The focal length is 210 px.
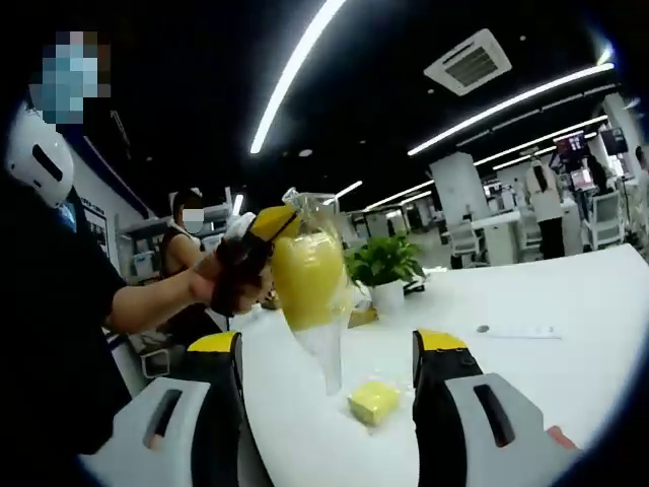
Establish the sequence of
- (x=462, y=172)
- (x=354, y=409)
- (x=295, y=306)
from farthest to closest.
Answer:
(x=462, y=172) → (x=354, y=409) → (x=295, y=306)

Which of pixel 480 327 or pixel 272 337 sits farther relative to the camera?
pixel 272 337

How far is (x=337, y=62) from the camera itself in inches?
62.98

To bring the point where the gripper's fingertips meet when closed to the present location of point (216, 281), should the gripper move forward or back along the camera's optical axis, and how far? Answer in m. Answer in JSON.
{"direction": "forward", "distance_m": 0.126}

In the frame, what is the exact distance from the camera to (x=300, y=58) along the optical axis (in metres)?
1.351

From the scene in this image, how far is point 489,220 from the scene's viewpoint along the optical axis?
262.5cm

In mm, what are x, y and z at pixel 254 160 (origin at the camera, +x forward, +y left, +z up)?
(3179, 1176, 1289)

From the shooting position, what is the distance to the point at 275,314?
1.288m

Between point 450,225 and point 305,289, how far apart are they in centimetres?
377.5

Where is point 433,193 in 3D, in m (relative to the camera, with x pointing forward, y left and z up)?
(5.163, -2.871, 1.260)

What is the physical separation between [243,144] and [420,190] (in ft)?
14.768

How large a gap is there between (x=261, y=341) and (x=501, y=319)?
3.058 feet

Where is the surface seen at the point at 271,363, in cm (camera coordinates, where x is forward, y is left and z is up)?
(62.8, 18.8, -42.2)

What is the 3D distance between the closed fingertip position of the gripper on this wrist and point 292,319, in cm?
4.0

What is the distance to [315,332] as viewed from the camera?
0.140 m

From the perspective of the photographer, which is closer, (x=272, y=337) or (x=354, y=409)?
(x=354, y=409)

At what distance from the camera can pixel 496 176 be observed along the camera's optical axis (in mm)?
4333

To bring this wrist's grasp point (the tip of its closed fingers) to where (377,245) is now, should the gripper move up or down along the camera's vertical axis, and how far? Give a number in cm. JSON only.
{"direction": "up", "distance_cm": 3.7}

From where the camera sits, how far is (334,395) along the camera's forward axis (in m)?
0.401

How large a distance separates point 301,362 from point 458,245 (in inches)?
130.29

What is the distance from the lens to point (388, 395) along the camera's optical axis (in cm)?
30.7

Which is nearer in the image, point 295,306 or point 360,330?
point 295,306

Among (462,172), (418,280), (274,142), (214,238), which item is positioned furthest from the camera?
(462,172)

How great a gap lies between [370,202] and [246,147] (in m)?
3.489

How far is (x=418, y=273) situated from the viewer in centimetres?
81.3

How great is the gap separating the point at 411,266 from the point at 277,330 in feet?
2.263

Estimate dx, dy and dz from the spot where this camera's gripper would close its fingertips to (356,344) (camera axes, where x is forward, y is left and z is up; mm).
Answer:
(510, -86, -285)
